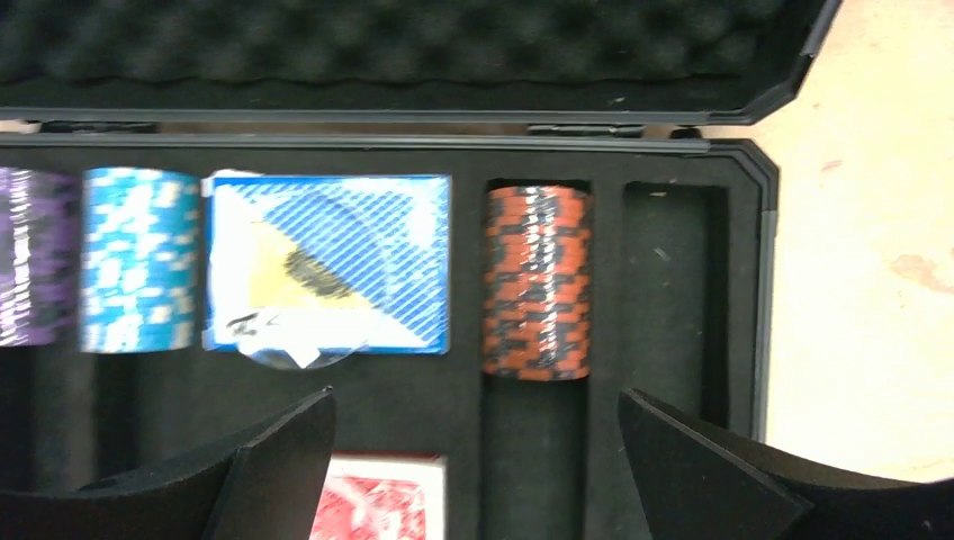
- the case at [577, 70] ahead of fingertips along the tool axis: 10.2 centimeters
- fingertip distance (the lid): 14.7 centimeters
- the case left-right relation to gripper: Right
